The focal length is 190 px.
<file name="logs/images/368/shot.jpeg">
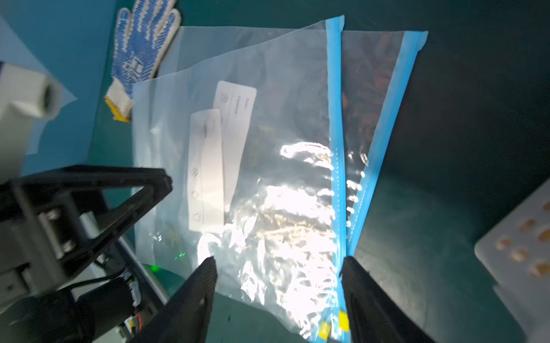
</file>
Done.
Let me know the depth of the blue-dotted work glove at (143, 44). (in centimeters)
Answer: ~31.6 centimetres
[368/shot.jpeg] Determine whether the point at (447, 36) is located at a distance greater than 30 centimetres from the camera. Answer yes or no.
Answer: no
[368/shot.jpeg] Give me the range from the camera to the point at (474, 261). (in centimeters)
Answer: ~13.3 centimetres
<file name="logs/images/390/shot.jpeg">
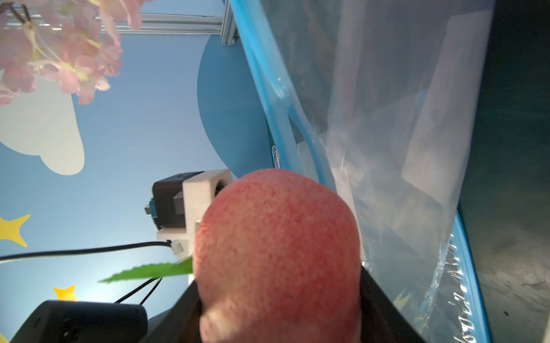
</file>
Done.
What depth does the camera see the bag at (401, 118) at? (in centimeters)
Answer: ~20.2 centimetres
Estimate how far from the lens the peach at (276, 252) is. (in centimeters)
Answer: ~6.9 centimetres
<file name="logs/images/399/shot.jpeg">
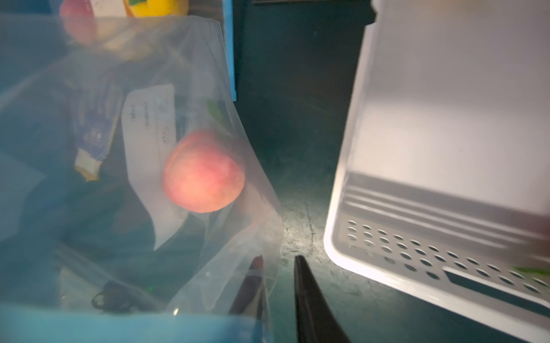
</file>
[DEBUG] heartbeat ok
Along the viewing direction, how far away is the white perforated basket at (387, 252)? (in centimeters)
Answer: ~16.2 centimetres
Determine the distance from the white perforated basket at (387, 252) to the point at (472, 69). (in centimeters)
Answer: ~17.6 centimetres
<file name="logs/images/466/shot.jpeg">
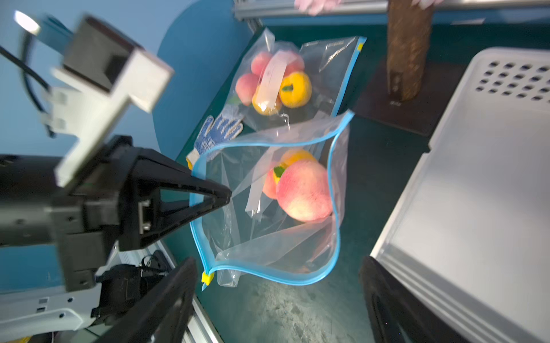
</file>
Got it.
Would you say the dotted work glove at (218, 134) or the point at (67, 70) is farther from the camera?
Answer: the dotted work glove at (218, 134)
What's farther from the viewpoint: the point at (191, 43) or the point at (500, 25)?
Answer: the point at (191, 43)
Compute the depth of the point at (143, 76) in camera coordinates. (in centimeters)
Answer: ~11.2 centimetres
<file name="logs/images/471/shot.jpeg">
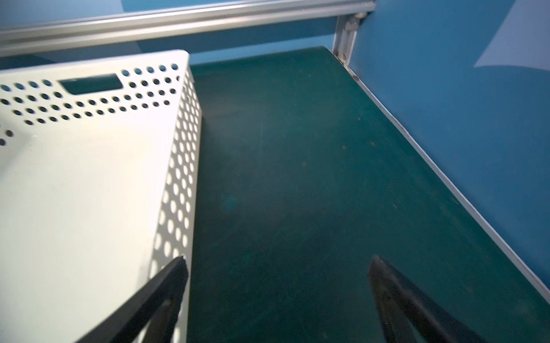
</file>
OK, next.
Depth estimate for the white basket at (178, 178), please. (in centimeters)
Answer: ~16.2 centimetres
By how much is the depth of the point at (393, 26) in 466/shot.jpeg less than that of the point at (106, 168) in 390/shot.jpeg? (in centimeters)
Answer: 28.3 centimetres
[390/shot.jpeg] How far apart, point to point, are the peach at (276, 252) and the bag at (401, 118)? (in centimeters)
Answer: ~20.1 centimetres
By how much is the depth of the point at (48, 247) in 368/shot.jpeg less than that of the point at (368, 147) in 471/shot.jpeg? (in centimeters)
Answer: 14.4 centimetres
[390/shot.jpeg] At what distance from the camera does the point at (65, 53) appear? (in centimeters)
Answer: ~16.1 centimetres
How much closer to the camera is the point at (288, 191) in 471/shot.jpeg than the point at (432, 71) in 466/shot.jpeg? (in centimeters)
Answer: 13.8 centimetres
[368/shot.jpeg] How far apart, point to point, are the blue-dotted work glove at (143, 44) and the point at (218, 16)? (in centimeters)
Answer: ~16.5 centimetres
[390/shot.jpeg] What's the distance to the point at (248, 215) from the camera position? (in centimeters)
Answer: ~7.3 centimetres
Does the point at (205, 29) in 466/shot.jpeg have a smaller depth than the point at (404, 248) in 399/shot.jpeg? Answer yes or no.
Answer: no
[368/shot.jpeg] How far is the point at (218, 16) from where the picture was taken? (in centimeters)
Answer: ~23.9 centimetres
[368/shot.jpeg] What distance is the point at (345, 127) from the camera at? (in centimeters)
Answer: ~17.1 centimetres
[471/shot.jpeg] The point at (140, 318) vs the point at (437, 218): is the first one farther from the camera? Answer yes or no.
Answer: no
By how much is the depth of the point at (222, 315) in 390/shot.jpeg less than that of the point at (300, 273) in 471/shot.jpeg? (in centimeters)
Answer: 9.8 centimetres
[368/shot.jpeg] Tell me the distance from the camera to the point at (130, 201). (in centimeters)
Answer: ~14.2 centimetres
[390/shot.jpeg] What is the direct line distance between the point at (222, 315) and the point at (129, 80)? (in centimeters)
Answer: ~67.4 centimetres
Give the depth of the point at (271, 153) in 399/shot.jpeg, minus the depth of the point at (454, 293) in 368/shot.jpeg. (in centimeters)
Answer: 12.2 centimetres
